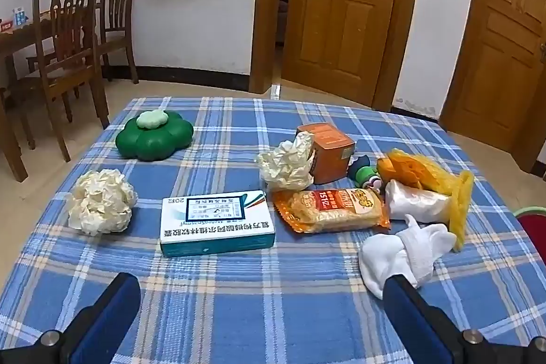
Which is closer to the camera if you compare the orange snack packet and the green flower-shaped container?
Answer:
In the depth comparison of the orange snack packet and the green flower-shaped container, the closer one is the orange snack packet.
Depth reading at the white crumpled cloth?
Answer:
The camera is separated from the white crumpled cloth by 192 millimeters.
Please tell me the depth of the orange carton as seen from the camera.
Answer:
The depth of the orange carton is 274 millimeters.
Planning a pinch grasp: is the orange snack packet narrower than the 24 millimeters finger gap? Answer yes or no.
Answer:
no
